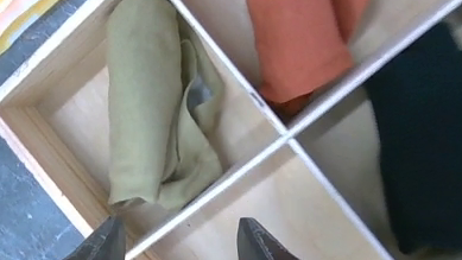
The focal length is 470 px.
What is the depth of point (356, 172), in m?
0.26
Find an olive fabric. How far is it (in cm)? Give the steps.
Position in the image: (164, 88)
Edges: (108, 99), (221, 97)
Apparent size = sqrt((221 - 108)^2 + (99 - 97)^2) = 113 px
True size ≈ 6.2 cm
Distance = focal length * true size / apparent size = 470 * 6.2 / 113 = 25.8 cm
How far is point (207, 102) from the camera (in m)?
0.26
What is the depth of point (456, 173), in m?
0.20
